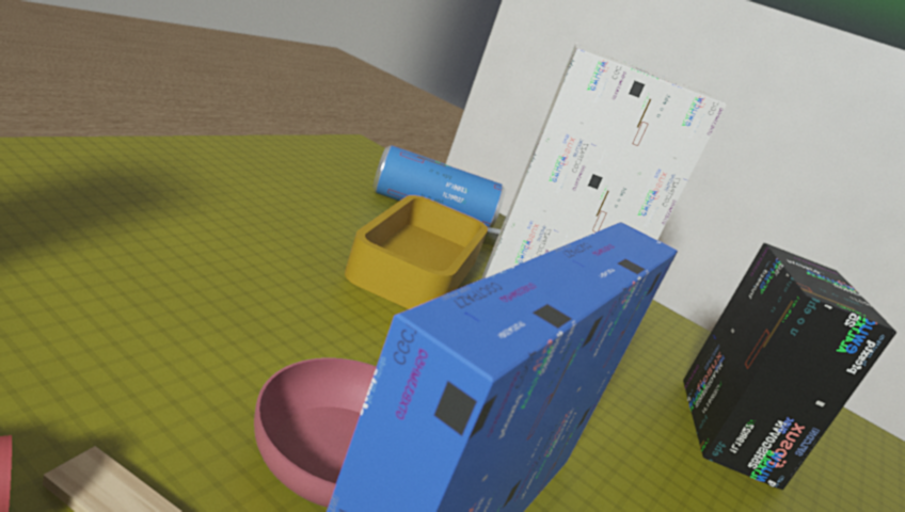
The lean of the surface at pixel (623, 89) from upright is 0 degrees.
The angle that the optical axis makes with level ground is 23 degrees.
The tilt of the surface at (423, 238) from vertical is 90 degrees.
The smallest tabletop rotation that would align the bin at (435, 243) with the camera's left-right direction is 74 degrees.
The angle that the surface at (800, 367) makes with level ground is 90 degrees.
